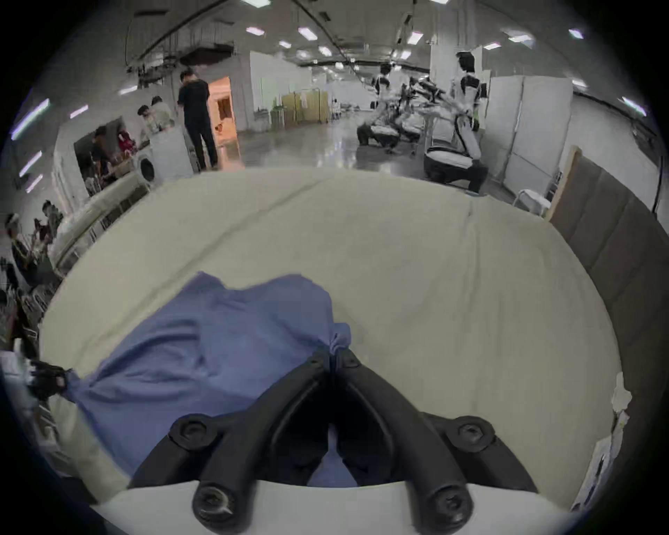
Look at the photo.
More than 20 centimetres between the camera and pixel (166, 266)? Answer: Yes
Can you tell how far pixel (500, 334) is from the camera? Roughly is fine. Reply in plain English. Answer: Roughly 21 centimetres from the viewpoint.
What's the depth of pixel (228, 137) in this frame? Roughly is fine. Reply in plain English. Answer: I'd say 543 centimetres.
